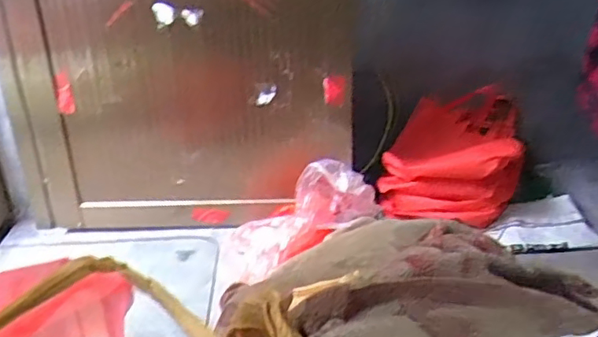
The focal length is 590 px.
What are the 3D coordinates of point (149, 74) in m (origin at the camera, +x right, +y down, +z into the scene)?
(-0.397, -0.249, 1.564)

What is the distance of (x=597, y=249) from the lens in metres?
1.595

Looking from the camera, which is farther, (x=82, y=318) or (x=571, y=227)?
(x=571, y=227)

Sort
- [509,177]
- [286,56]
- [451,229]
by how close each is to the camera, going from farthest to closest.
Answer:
[509,177] → [286,56] → [451,229]

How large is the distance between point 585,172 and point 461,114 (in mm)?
582

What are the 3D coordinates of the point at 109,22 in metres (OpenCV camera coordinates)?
(-0.482, -0.372, 1.506)

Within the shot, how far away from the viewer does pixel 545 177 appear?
7.051 feet

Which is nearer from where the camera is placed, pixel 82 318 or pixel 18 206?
pixel 82 318

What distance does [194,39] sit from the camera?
5.012 ft

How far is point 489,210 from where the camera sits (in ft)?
5.360

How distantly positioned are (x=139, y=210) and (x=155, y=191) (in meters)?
0.073

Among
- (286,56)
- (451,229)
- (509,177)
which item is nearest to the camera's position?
(451,229)

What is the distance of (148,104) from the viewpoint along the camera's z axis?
1613 mm

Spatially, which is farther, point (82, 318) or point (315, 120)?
point (315, 120)

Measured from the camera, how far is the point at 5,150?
5.402 feet

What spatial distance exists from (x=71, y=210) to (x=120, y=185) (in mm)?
161

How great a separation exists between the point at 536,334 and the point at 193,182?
1.311 meters

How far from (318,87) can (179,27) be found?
0.385 meters

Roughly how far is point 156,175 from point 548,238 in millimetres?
1112

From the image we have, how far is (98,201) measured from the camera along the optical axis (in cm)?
168.6

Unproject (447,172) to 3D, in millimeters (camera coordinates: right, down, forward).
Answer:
(406, 10, 1616)

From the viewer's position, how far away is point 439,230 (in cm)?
100.9

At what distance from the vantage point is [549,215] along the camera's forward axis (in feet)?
5.578
